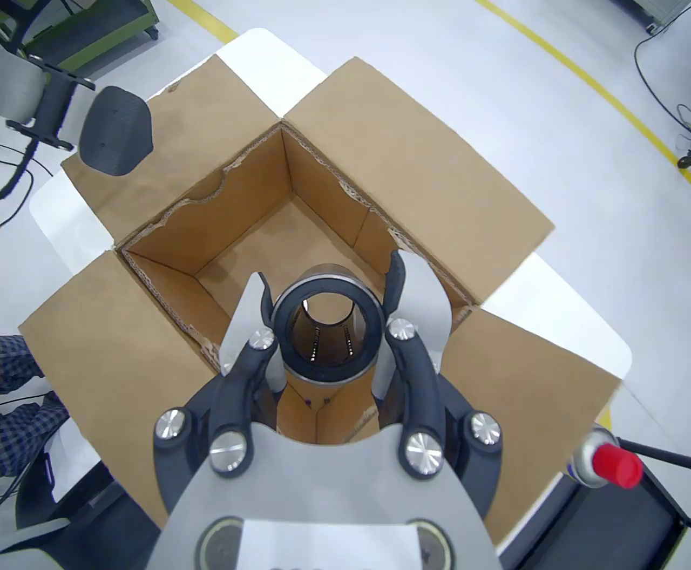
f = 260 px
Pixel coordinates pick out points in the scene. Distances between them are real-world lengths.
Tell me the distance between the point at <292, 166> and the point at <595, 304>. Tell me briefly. Best guess: 150.0 centimetres.
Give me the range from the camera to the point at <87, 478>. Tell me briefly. About 53.6 centimetres from the camera.
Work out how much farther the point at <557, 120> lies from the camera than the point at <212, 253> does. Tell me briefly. About 94.7 centimetres further away.
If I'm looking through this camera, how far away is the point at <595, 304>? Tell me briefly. 109.9 centimetres from the camera.
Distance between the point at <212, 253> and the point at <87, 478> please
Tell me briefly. Estimated: 64.5 centimetres.
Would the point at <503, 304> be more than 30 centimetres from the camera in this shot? Yes.
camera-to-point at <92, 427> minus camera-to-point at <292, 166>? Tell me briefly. Roughly -14.4 centimetres.
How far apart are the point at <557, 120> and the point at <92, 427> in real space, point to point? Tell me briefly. Best guess: 213.4 centimetres.
